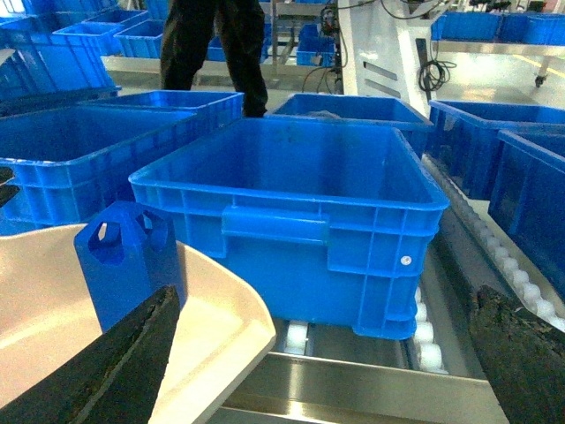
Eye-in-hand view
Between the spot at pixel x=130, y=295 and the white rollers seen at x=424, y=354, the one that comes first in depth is the spot at pixel x=130, y=295.
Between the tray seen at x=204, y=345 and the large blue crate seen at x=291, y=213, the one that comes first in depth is the tray.
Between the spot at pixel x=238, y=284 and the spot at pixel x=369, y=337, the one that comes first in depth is the spot at pixel x=238, y=284.
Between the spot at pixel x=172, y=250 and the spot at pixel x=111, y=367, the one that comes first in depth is the spot at pixel x=111, y=367.
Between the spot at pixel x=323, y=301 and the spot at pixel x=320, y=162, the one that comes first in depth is the spot at pixel x=323, y=301.
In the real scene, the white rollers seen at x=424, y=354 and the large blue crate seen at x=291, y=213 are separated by 21.4 centimeters, point to point.
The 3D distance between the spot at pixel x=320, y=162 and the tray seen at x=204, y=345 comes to 57.3 centimeters.
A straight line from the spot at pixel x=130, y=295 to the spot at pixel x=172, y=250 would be 3.9 centimeters long.
